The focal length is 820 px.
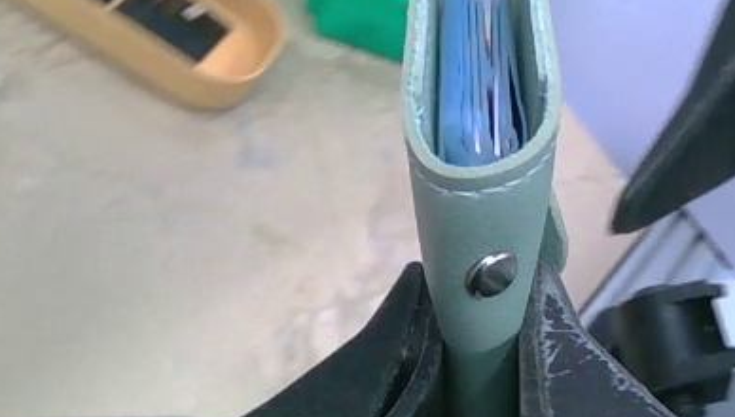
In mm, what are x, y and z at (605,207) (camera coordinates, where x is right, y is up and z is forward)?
(231, 0, 768)

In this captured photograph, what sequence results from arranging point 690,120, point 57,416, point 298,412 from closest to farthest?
1. point 298,412
2. point 690,120
3. point 57,416

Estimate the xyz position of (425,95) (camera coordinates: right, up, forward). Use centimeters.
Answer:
(0.7, 1.4, 10.2)

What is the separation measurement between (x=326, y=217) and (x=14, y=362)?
215 millimetres

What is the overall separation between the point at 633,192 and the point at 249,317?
0.361 metres

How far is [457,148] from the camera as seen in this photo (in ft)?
0.315

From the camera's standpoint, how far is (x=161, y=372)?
0.489 metres

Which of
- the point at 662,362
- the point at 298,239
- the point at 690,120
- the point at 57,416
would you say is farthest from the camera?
the point at 298,239

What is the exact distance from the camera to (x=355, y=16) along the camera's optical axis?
657 millimetres

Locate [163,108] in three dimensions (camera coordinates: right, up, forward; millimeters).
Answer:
(-131, 67, 573)

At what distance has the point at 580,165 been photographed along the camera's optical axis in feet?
2.563

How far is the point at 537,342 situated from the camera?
10.0 centimetres

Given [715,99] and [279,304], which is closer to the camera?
[715,99]

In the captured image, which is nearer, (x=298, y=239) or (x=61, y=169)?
(x=61, y=169)

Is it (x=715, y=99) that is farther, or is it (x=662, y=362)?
(x=662, y=362)

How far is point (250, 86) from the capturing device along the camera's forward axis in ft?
1.902

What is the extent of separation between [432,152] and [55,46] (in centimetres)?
51.1

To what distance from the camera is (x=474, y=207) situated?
9.0cm

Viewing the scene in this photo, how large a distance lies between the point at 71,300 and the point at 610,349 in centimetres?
32.9

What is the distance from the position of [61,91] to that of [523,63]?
484mm

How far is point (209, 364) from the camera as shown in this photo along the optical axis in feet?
1.654

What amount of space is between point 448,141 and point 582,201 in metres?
0.685

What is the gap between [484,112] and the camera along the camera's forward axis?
0.101m
